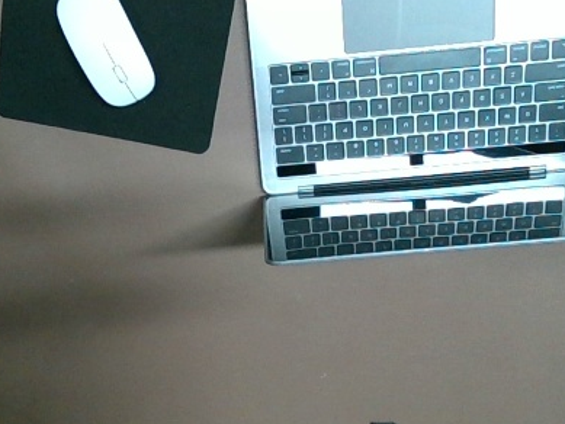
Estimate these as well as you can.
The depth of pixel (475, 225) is 38.3 cm.
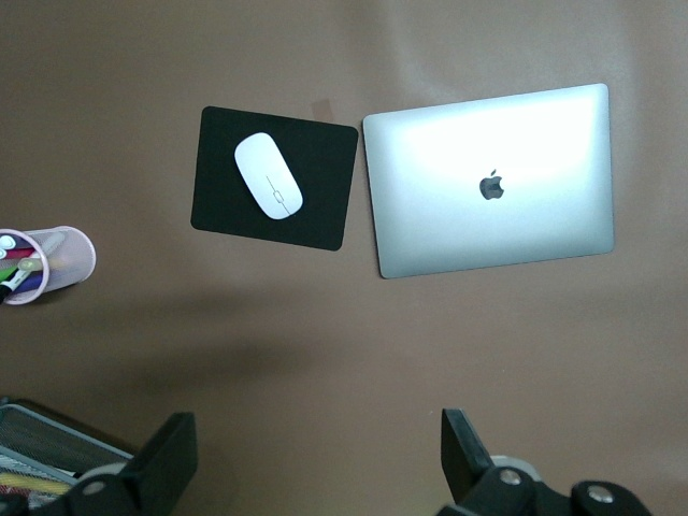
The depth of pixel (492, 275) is 55.2 cm.
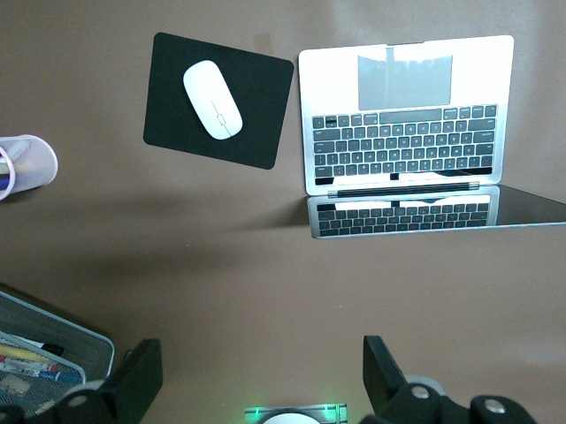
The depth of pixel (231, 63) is 49.6 cm.
